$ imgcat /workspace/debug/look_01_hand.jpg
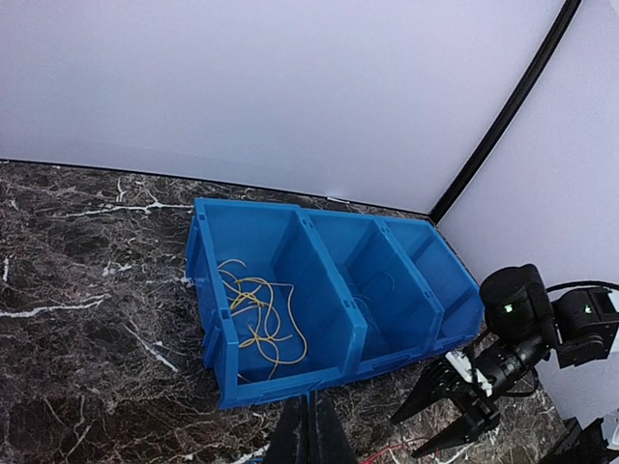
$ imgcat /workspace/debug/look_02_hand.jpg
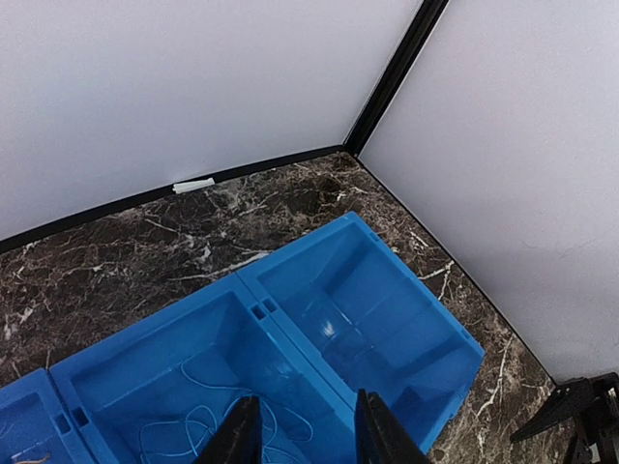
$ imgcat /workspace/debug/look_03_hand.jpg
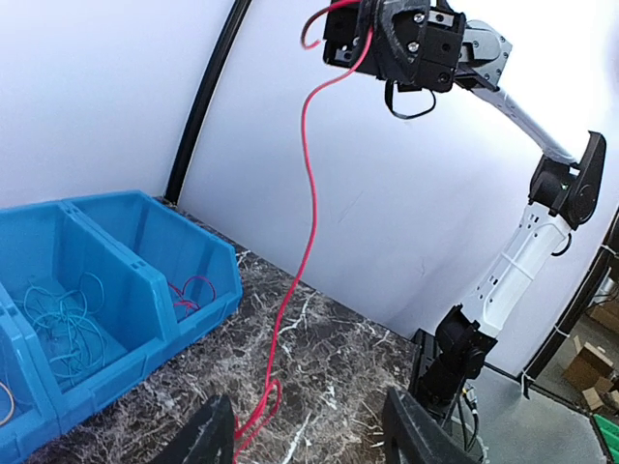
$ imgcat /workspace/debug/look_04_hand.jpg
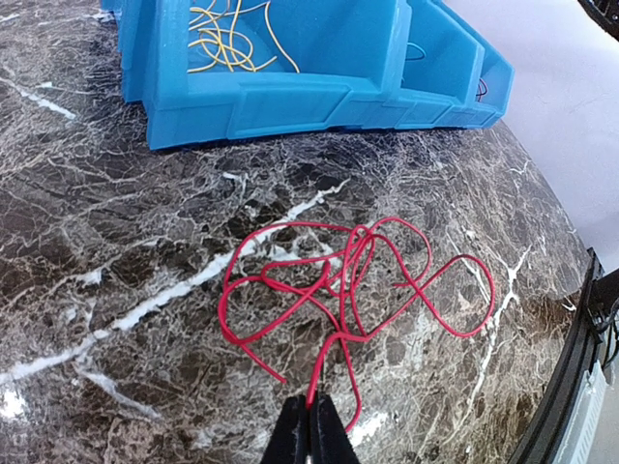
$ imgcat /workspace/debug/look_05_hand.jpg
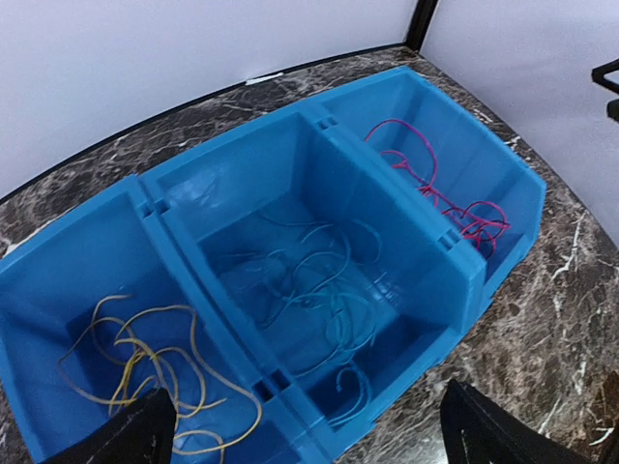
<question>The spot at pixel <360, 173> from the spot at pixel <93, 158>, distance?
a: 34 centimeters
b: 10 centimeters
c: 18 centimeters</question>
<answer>a</answer>
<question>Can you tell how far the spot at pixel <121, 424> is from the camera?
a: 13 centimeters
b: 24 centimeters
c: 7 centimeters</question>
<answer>c</answer>
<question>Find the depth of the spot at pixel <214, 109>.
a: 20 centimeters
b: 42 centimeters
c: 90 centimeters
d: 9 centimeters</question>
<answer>b</answer>
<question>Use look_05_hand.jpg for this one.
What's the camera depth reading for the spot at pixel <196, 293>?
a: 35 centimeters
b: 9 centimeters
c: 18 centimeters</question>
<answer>c</answer>
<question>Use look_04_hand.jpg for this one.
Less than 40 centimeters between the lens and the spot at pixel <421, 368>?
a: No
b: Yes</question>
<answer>b</answer>
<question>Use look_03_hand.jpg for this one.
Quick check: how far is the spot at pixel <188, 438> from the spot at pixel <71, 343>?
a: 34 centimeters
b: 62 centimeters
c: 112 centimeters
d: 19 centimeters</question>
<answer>a</answer>
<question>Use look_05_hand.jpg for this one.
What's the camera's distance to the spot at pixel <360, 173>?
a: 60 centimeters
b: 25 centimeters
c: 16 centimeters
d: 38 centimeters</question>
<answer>b</answer>
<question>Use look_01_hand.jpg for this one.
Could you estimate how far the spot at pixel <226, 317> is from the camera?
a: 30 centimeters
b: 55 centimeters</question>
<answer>a</answer>
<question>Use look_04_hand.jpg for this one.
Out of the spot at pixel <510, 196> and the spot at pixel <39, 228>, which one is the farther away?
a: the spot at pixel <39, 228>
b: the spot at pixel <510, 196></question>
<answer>b</answer>
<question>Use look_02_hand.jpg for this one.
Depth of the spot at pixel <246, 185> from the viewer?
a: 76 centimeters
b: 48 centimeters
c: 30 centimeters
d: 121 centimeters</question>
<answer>b</answer>
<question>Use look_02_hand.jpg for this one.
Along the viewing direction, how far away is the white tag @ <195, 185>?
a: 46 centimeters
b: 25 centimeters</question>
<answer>a</answer>
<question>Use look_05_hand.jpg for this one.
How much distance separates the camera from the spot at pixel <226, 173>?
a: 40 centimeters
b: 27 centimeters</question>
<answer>b</answer>
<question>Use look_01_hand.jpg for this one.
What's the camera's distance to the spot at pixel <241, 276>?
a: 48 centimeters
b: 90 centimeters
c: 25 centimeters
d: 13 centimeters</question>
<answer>a</answer>
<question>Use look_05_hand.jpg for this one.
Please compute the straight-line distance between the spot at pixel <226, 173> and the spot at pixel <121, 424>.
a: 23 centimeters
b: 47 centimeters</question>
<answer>a</answer>
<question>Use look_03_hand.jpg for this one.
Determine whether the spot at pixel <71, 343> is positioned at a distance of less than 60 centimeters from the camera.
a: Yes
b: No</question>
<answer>a</answer>
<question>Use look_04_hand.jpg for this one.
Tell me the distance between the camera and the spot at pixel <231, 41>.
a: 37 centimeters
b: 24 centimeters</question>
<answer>b</answer>
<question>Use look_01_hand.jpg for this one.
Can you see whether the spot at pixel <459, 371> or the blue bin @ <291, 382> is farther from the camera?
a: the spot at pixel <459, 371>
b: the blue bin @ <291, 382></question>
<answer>b</answer>
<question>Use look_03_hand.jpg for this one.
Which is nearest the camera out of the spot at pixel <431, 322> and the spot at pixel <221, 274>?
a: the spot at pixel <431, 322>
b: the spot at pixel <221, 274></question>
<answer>b</answer>
